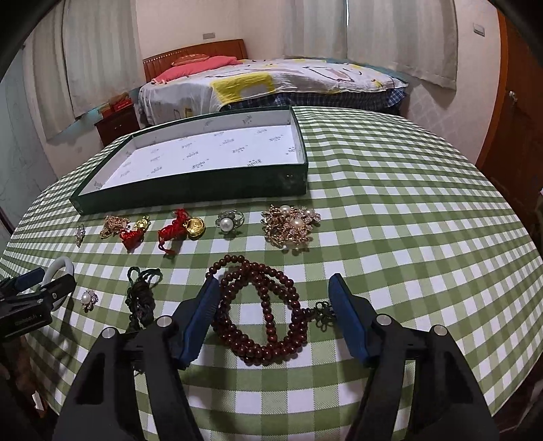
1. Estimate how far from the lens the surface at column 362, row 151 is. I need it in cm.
about 26.5cm
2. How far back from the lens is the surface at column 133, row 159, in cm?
about 31.4cm
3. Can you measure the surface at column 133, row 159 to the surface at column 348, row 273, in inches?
about 15.7in
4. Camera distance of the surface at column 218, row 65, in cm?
about 163.8cm
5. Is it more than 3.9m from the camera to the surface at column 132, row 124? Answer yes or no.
no
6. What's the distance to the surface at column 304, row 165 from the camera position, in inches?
about 6.9in
